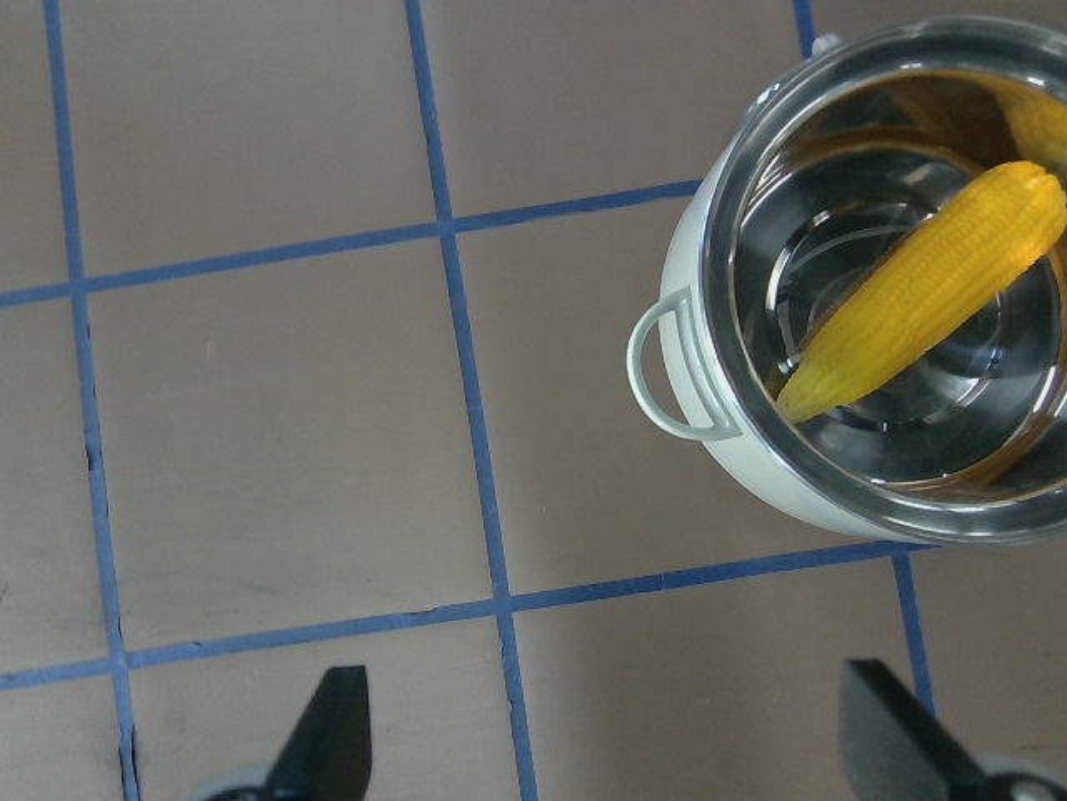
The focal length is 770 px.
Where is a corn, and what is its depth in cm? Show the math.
Position in the image: (994, 229)
Edges: (888, 259), (951, 333)
Size in pixels = √((951 − 888)² + (333 − 259)²) = 97 px
Actual size ≈ 4.9 cm
Depth = focal length × actual size / size in pixels = 770 × 4.9 / 97 = 38.9 cm
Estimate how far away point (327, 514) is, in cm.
47.4
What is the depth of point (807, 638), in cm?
45.8
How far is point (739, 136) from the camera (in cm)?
34.9
